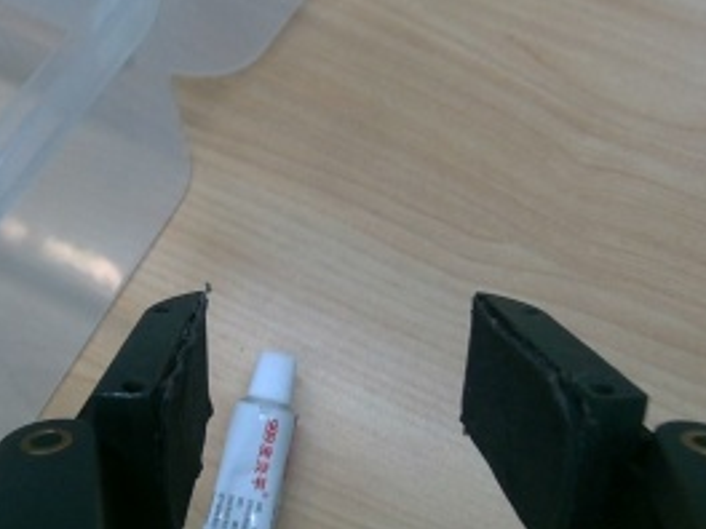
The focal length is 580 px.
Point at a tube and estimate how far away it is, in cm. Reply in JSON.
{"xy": [244, 511], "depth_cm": 17.9}
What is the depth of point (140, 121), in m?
0.245
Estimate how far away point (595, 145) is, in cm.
24.0
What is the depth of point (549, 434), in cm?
7.4
